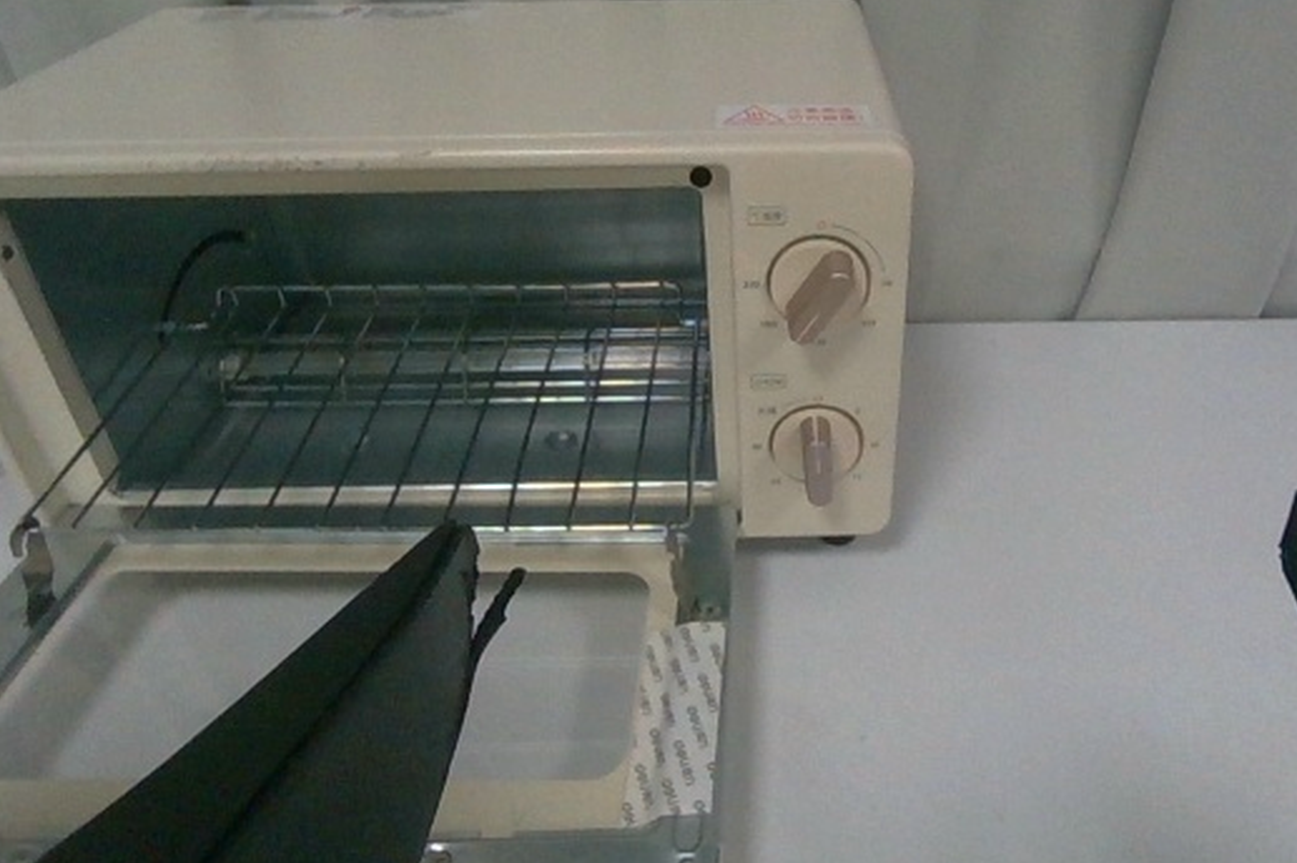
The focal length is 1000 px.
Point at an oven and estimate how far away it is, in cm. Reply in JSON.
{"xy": [327, 284], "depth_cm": 55.2}
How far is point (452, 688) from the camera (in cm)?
9.1
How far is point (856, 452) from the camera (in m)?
0.41
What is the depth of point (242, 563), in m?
0.41
